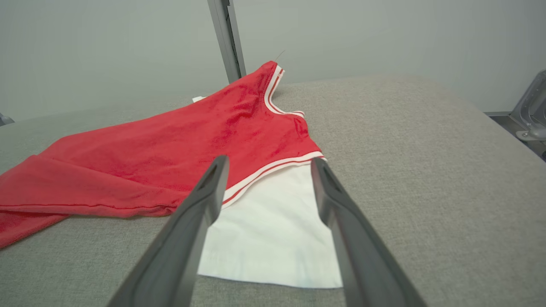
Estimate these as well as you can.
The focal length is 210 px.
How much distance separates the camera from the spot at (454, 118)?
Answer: roughly 11.0 inches
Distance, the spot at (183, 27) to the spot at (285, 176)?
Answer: roughly 22.7 inches
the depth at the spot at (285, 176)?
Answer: roughly 8.8 inches
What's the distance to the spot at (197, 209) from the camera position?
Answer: roughly 3.0 inches
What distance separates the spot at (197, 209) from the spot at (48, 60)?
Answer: roughly 37.2 inches
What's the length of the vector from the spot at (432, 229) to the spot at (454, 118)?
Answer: roughly 7.5 inches
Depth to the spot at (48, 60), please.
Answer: roughly 25.0 inches
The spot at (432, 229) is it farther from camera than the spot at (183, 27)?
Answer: no
